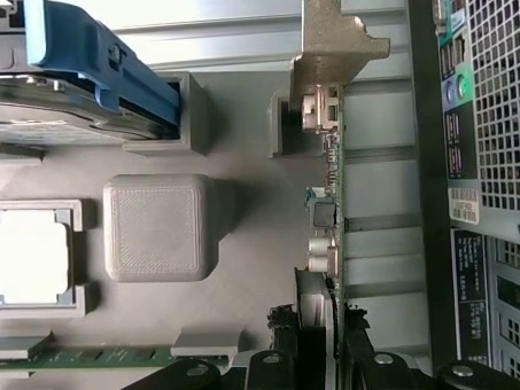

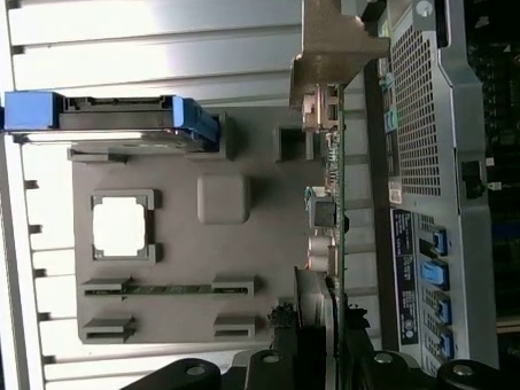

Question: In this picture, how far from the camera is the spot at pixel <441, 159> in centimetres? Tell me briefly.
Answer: 24.9 centimeters.

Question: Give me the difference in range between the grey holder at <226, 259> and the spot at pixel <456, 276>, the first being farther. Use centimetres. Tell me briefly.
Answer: I'd say 16.3 centimeters.

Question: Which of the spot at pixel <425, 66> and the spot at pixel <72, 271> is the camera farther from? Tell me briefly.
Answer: The spot at pixel <72, 271> sits farther back.

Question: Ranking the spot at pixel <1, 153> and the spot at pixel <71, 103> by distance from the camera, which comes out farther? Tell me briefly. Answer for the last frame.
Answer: The more distant is the spot at pixel <1, 153>.

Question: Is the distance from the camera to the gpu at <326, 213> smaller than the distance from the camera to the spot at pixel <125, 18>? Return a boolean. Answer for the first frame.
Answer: true

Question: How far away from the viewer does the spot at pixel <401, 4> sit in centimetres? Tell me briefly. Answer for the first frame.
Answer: About 25.6 centimeters from the camera.

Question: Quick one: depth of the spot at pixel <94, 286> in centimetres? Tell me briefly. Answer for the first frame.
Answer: Approximately 26.7 centimeters.

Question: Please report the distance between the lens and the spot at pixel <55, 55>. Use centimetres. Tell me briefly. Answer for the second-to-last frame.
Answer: The depth is 10.5 centimeters.

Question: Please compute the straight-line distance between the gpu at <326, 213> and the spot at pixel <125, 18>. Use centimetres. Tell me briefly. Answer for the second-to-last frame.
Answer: 19.2 centimeters or so.

